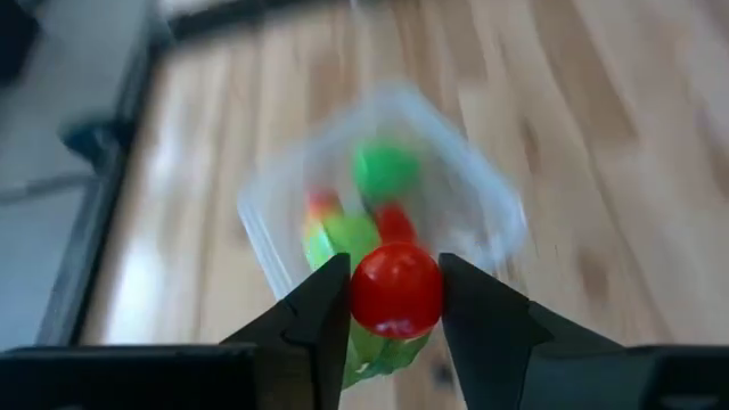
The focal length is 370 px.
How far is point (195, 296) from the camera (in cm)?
36.1
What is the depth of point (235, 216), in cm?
38.6
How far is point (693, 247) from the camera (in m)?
0.251
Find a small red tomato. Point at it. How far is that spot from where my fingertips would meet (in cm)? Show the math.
Where the fingertips would meet: at (401, 273), depth ≈ 11.0 cm
Small red tomato: at (399, 278), depth ≈ 9.3 cm
Ahead = object depth - fingertip depth = 9.3 - 11.0 = -1.7 cm
Right of the fingertips ≈ -0.2 cm
Down from the fingertips ≈ -0.1 cm
Distance = sqrt(ahead^2 + right^2 + down^2) = sqrt((-1.7)^2 + (-0.2)^2 + (-0.1)^2) = 1.7 cm
